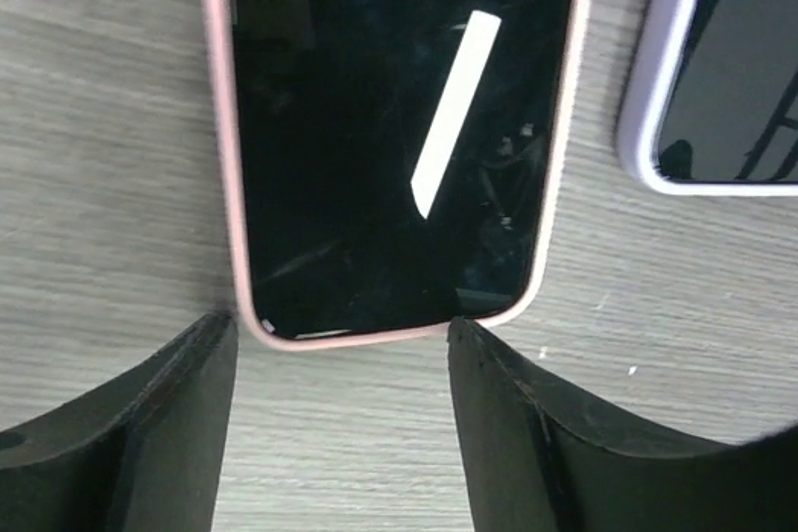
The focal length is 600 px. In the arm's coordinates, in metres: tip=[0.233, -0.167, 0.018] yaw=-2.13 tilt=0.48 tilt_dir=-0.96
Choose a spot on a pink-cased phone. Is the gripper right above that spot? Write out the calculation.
Pink-cased phone: pixel (391, 119)
Where the gripper would land: (340, 331)
Gap right in the image ≈ 0.011 m
Gap up in the image ≈ 0.053 m
Image right, in the arm's axes = (cos(yaw), sin(yaw)) = (cos(-2.13), sin(-2.13)) = (-0.531, -0.848)
Image up, in the arm's axes = (-sin(yaw), cos(yaw)) = (0.848, -0.531)
Move = gap right · image right + gap up · image up = 0.011 · (-0.531, -0.848) + 0.053 · (0.848, -0.531) = (0.039, -0.037) m
New position = tip + move = (0.233, -0.167) + (0.039, -0.037) = (0.272, -0.204) m
Length of the move = √(0.039² + (-0.037)²) = 0.054 m
Lined up (within 0.02 m)? 0.054 ≥ 0.02, so no
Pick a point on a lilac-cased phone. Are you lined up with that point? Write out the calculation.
Lilac-cased phone: pixel (763, 43)
Where the gripper would land: (340, 331)
Gap right in the image ≈ 0.097 m
Gap up in the image ≈ 0.068 m
Image right, in the arm's axes = (cos(yaw), sin(yaw)) = (cos(-2.13), sin(-2.13)) = (-0.531, -0.848)
Image up, in the arm's axes = (-sin(yaw), cos(yaw)) = (0.848, -0.531)
Move = gap right · image right + gap up · image up = 0.097 · (-0.531, -0.848) + 0.068 · (0.848, -0.531) = (0.006, -0.118) m
New position = tip + move = (0.233, -0.167) + (0.006, -0.118) = (0.239, -0.285) m
Length of the move = √(0.006² + (-0.118)²) = 0.118 m
Lined up (within 0.02 m)? 0.118 ≥ 0.02, so no
